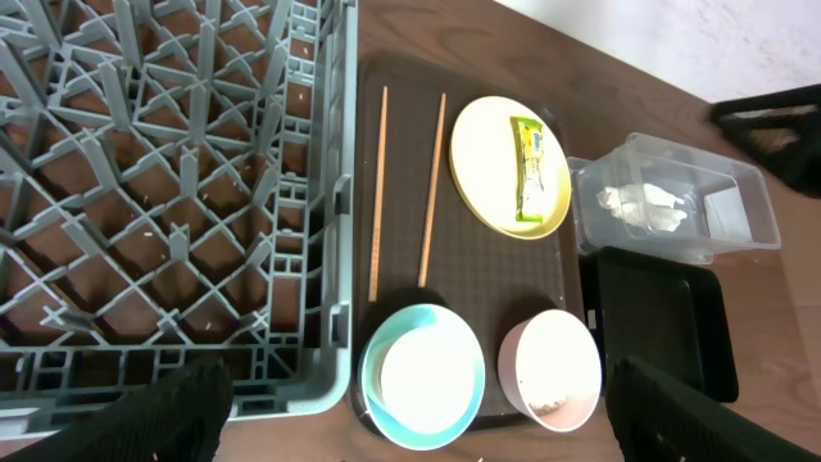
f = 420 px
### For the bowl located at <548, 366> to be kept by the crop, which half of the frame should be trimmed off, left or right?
Left.

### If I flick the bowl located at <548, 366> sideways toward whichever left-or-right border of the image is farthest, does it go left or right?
Left.

